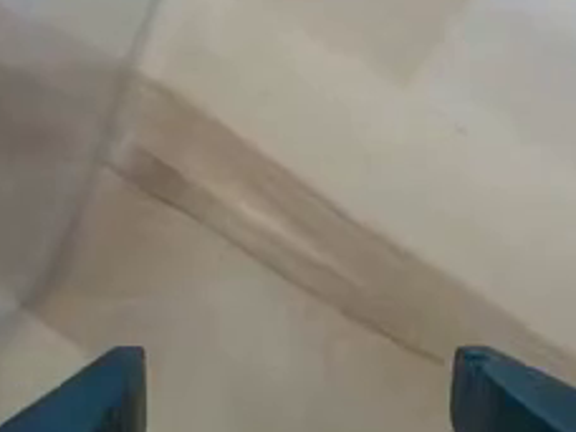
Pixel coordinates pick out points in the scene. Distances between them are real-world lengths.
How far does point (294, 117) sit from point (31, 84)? In the real scene, point (31, 84) and point (294, 117) are separated by 2.4 in, point to point.
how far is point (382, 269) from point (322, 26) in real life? In the real scene, point (322, 26) and point (382, 269) are separated by 2.4 in, point to point.
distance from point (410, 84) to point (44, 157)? As the crow flies, point (410, 84) to point (44, 157) is 3.3 in.
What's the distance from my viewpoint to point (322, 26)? The estimated depth of point (322, 26) from the camera is 7.7 in.
